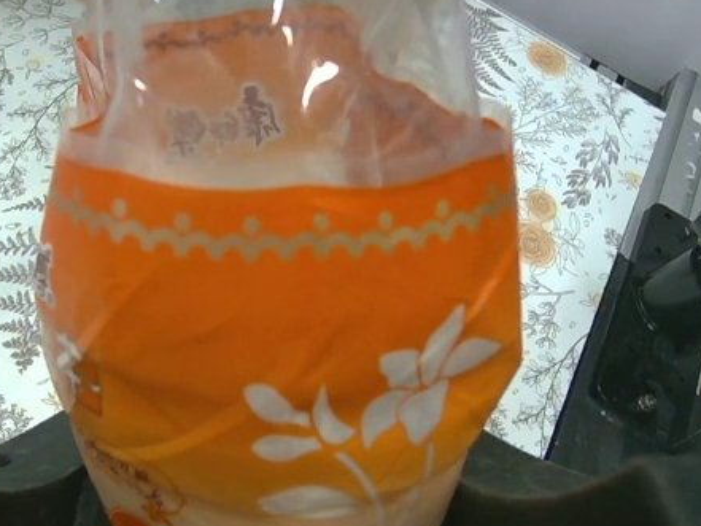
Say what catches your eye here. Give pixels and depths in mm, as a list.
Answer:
- orange drink bottle (275,366): 60 mm

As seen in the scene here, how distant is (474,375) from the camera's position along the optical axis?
70 millimetres

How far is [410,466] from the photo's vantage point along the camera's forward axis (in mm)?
71

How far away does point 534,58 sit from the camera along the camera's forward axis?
1.999 ft

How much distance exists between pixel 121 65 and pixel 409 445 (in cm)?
5.2

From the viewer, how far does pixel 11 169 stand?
0.393m

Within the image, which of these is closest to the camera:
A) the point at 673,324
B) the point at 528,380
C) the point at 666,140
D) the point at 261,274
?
the point at 261,274

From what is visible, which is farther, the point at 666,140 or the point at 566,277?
the point at 666,140

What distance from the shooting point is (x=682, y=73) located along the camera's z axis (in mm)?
662

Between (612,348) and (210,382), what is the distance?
0.454 m

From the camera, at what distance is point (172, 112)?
0.205ft

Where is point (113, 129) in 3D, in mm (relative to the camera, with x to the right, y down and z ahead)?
(-24, -14, 62)

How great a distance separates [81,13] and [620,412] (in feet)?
1.630

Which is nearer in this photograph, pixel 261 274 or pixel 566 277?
pixel 261 274

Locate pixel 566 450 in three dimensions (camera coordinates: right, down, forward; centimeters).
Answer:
(2.9, 2.5, 8.7)

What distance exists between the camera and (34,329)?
0.350 m

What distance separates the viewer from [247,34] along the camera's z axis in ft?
0.215

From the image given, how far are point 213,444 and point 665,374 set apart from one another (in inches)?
18.68
